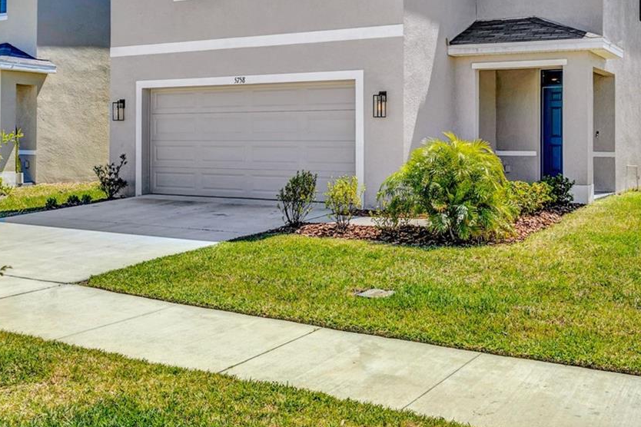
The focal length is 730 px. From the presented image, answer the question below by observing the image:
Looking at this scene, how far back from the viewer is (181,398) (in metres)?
4.58

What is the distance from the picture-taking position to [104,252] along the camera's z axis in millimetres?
9647

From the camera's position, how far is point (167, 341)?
5.86 m

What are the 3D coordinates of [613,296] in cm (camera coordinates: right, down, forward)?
(274, 76, 696)

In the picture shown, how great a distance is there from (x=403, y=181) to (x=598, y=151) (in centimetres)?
668

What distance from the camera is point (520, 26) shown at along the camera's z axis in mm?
14101

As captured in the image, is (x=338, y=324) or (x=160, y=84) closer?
(x=338, y=324)

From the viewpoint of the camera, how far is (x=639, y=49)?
17267mm

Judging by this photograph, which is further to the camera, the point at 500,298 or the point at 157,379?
the point at 500,298

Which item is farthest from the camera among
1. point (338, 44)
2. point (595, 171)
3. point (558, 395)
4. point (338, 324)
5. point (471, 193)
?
point (595, 171)

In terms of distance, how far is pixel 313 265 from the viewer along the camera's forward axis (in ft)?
28.0

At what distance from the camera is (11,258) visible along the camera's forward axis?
30.7 feet

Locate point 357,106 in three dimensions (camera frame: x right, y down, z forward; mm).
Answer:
(662, -1911, 12870)

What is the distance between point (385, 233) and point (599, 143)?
6892mm

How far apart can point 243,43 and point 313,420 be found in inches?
424

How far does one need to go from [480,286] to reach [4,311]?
4.54m

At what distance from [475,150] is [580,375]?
578cm

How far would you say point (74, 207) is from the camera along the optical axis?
1441cm

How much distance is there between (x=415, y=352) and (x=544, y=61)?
30.3 feet

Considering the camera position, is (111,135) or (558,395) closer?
(558,395)

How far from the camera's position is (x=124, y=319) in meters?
6.50

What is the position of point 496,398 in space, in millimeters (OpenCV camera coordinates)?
(1066, 1113, 4586)

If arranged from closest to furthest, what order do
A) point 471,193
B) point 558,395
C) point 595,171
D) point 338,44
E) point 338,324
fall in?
point 558,395 < point 338,324 < point 471,193 < point 338,44 < point 595,171
